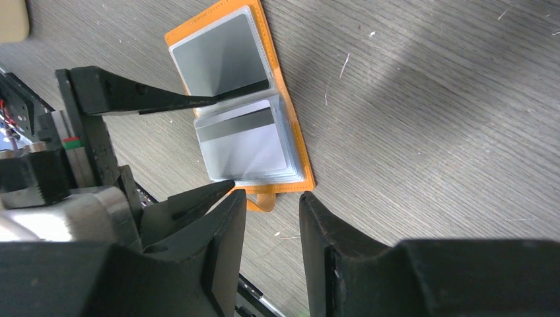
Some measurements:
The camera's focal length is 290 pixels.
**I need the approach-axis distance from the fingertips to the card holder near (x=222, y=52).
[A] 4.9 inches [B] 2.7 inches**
[A]

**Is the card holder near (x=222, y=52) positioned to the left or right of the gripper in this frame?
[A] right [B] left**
[B]

